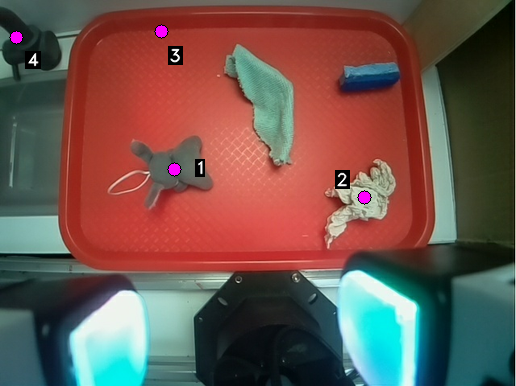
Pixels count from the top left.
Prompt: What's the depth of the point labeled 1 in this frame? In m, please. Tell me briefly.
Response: About 0.273 m.

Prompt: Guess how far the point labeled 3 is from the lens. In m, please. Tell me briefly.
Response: Depth: 0.313 m.

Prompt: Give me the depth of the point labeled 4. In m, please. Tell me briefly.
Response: Depth: 0.272 m.

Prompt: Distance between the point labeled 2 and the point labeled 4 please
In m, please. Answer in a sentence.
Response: I'd say 0.429 m.

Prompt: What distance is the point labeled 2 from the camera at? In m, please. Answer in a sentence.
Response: Its depth is about 0.267 m.

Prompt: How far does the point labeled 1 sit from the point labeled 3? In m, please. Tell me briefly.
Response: 0.181 m or so.

